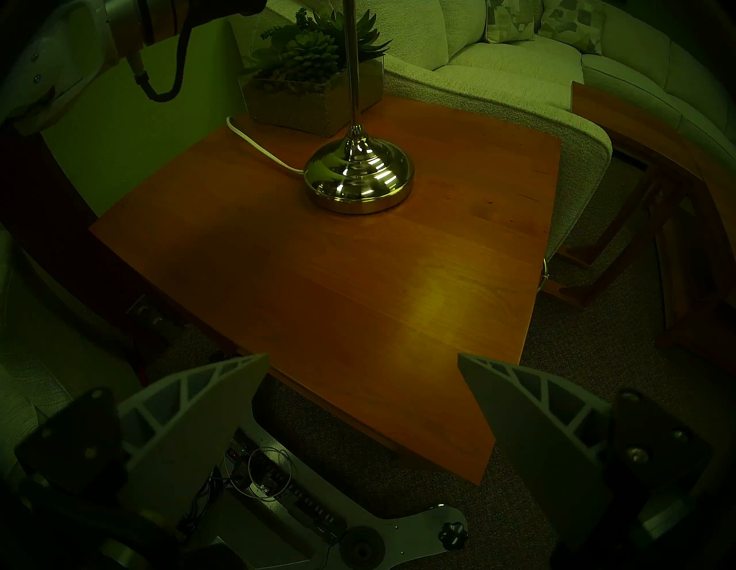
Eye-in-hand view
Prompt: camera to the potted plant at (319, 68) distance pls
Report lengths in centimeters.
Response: About 39.7 centimeters.

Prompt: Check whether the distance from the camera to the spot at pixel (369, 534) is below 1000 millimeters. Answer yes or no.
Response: Yes

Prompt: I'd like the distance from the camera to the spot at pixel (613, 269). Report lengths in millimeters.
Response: Maybe 786 millimeters.

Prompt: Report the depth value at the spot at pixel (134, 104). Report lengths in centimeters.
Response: 50.7 centimeters.

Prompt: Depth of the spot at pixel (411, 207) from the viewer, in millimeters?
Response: Close to 352 millimeters.

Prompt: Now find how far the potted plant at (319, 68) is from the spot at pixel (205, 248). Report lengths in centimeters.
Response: About 32.2 centimeters.

